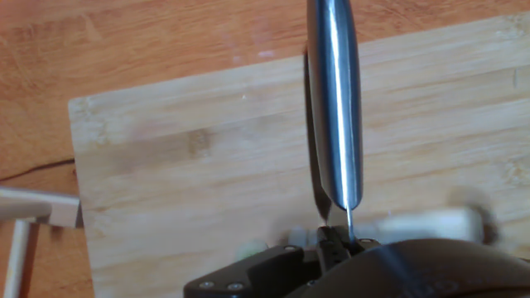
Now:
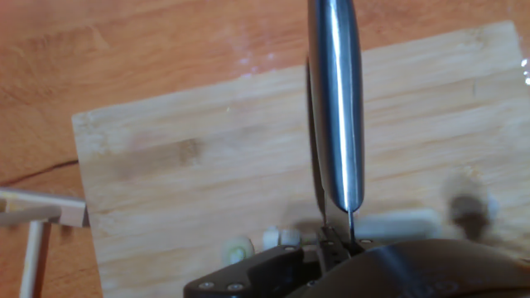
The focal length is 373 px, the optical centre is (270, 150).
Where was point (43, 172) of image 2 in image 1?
[23, 175]
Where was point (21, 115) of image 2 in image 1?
[1, 111]
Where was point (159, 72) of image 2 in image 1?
[157, 66]
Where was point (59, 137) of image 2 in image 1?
[42, 136]
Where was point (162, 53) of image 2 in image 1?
[161, 46]
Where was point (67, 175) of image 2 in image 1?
[50, 179]
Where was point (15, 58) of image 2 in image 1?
out of view
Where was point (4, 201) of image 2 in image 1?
out of view
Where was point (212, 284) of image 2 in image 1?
on the gripper
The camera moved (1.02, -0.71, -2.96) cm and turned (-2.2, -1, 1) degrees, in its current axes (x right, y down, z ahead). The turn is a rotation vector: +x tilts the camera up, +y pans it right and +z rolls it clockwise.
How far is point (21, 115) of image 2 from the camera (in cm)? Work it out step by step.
Match in image 1: (1, 111)
Lens distortion: small
With the camera's turn undone = (1, 111) rotated by (2.2, 1, -1) degrees = (9, 102)
Disparity in y = 102 - 115 = -13 px
Pixels from centre = 102 - 150 = -48 px
Depth = (focal length × move down - pixels from centre × move ahead) / disparity = (373 × (-0.71) - (-48) × (-2.96)) / (-13) = (-264.83 - 142.08) / (-13) = -406.91 / (-13) = 31.3 cm
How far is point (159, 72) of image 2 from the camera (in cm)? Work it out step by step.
Match in image 1: (157, 66)
Lens distortion: small
With the camera's turn undone = (157, 66) rotated by (2.2, 1, -1) degrees = (161, 53)
Disparity in y = 53 - 72 = -19 px
Pixels from centre = 53 - 150 = -97 px
Depth = (focal length × move down - pixels from centre × move ahead) / disparity = (373 × (-0.71) - (-97) × (-2.96)) / (-19) = (-264.83 - 287.12) / (-19) = -551.95 / (-19) = 29.1 cm
